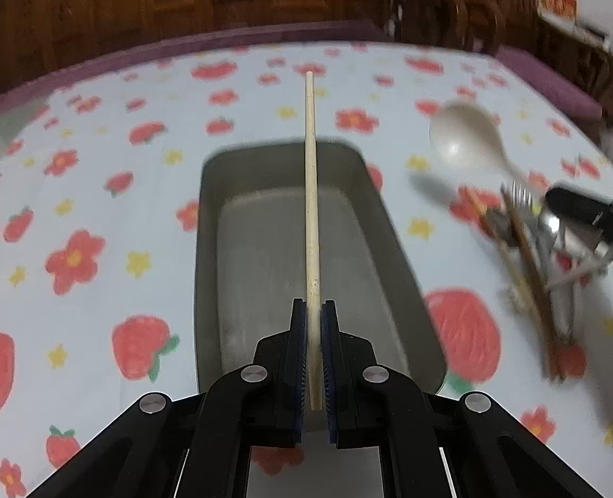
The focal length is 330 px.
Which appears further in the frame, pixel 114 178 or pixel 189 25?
pixel 189 25

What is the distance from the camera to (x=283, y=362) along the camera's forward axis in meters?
0.086

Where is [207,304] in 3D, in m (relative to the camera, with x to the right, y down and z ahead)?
(-0.060, 0.035, 0.192)

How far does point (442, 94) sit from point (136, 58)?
972mm

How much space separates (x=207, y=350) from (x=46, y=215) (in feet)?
0.879

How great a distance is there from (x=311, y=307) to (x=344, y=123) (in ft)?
0.996

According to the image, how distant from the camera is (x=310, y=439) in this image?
17.1cm

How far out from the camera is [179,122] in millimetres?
372

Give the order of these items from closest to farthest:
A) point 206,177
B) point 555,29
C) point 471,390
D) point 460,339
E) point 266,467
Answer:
point 266,467 < point 471,390 < point 460,339 < point 206,177 < point 555,29

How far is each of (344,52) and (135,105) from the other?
38.4 cm

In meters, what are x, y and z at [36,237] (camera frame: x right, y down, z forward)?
(-0.282, -0.006, 0.256)

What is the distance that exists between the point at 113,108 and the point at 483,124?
0.494m

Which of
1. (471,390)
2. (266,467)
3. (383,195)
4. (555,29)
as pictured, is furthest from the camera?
(555,29)

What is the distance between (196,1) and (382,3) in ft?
2.334

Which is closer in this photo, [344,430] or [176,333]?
[344,430]

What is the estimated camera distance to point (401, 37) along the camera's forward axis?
88.6cm

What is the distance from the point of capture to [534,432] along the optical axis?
15.9cm

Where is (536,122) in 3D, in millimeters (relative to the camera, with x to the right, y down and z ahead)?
(380, -203, 414)

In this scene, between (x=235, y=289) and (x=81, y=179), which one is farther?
(x=81, y=179)

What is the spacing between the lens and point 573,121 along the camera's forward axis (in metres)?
0.782

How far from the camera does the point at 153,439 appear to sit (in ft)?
0.175

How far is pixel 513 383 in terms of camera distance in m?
0.184

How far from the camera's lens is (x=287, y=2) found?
954 mm
